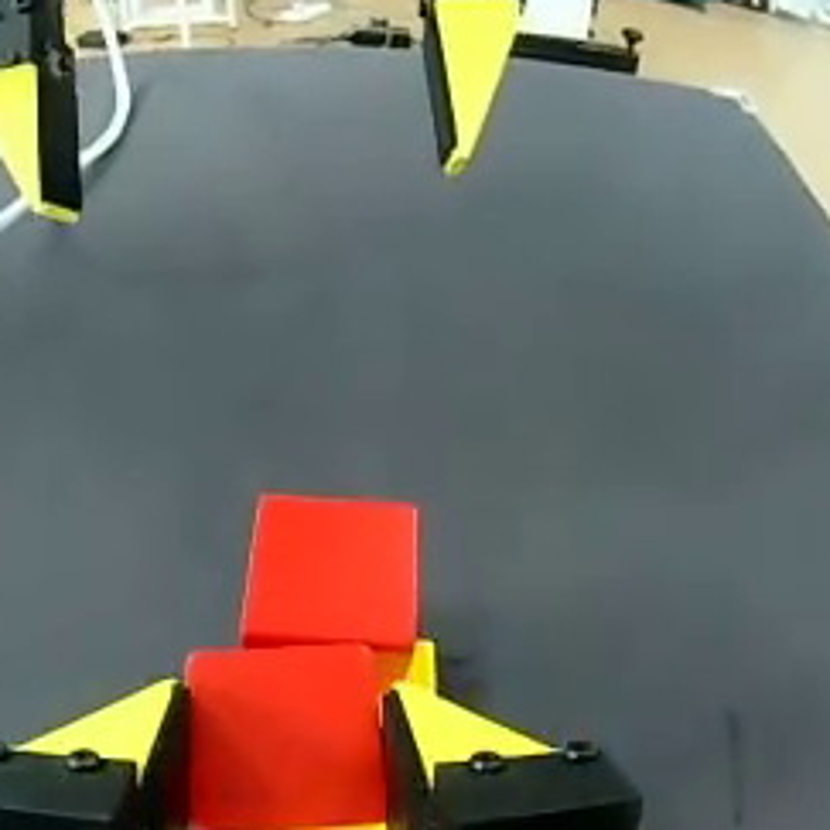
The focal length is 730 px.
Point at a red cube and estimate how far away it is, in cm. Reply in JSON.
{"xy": [333, 575], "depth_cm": 12.2}
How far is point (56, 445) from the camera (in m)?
0.295
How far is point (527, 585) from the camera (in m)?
0.250
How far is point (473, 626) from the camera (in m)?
0.241
